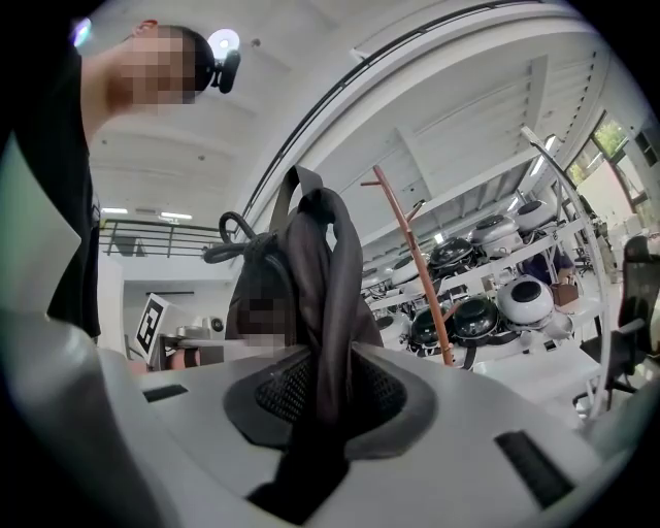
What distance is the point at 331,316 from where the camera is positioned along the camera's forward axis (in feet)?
0.328

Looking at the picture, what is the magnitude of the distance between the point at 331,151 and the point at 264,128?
296.3cm

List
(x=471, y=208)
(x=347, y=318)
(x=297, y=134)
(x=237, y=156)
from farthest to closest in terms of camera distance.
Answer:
(x=237, y=156) > (x=297, y=134) > (x=471, y=208) > (x=347, y=318)

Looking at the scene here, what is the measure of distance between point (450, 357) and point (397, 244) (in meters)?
1.157

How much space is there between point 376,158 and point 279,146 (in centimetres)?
184.5

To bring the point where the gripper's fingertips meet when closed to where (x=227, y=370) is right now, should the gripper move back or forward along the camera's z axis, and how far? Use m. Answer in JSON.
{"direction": "back", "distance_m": 0.049}

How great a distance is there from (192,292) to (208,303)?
50.6 cm

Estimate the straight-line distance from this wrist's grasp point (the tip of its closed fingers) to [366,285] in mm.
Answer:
1085

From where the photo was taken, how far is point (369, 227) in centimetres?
318.7

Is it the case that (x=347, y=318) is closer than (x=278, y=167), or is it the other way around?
(x=347, y=318)

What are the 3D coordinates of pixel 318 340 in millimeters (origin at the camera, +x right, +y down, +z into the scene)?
(-10, 52, 101)

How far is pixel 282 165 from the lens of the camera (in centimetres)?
152.1

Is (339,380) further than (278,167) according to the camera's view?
No

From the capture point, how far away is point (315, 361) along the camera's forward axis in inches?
3.88

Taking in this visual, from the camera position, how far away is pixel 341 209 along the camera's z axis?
4.52 inches

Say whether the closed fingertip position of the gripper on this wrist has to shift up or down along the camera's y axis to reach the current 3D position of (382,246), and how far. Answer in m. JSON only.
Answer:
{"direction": "up", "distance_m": 0.213}

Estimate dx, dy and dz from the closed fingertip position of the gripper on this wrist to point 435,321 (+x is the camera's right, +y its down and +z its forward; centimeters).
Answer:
(38.3, 15.1, 38.6)

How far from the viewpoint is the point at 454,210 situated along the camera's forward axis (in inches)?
37.37

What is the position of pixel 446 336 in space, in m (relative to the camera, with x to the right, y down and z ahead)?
(0.408, 0.257, 0.462)

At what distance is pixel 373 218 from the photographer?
9.416ft

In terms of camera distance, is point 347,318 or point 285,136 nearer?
point 347,318

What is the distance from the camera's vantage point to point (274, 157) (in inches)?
90.92

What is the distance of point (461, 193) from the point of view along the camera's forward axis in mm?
659

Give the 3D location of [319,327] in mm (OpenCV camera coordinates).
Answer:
(-9, 43, 102)

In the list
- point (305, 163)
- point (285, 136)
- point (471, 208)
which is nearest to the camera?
point (471, 208)

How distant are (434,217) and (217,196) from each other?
5691 mm

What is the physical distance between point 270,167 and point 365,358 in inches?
125.22
